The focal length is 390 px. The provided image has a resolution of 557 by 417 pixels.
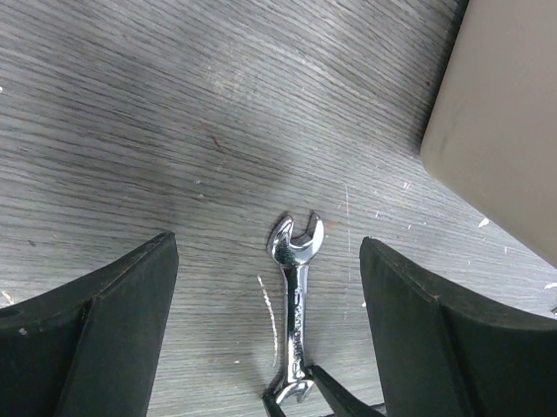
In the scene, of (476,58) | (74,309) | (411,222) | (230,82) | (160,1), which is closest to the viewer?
(74,309)

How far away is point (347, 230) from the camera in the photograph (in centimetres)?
20.7

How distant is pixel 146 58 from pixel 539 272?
0.429 metres

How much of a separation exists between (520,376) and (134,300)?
0.286ft

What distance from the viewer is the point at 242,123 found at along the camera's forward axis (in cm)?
14.4

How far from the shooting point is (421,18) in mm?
160

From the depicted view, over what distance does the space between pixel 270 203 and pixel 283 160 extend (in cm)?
2.0

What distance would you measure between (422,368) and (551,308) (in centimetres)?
50.9

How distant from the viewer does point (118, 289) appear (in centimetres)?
9.3

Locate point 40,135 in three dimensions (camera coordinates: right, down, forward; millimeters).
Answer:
(-71, -22, 113)

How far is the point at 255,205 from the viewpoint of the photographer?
0.550 feet

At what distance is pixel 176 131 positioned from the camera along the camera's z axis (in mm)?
134

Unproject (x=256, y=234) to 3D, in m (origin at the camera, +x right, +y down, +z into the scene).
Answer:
(-0.010, 0.012, 0.177)

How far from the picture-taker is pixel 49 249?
13.2cm

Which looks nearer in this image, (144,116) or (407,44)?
(144,116)

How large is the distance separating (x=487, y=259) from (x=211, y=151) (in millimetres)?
267

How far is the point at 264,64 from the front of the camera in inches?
5.39

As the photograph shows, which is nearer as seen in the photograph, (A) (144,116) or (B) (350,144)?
(A) (144,116)

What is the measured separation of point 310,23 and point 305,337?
17.8 cm

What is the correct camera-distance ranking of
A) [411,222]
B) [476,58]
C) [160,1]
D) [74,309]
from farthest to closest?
[411,222], [476,58], [160,1], [74,309]

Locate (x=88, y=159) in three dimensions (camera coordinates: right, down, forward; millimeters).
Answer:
(-61, -16, 124)

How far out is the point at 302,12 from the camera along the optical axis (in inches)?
5.27

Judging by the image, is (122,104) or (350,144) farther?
(350,144)
